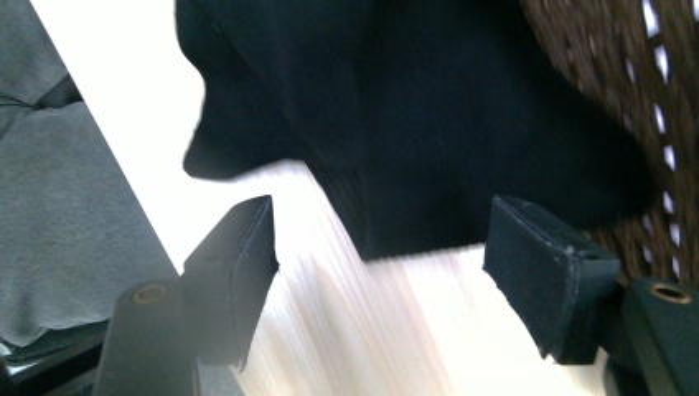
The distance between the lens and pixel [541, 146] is 14 centimetres.
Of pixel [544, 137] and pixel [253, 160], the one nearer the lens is pixel [544, 137].
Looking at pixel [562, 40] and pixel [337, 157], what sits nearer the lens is pixel [562, 40].
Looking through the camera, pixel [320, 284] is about 18 centimetres away.
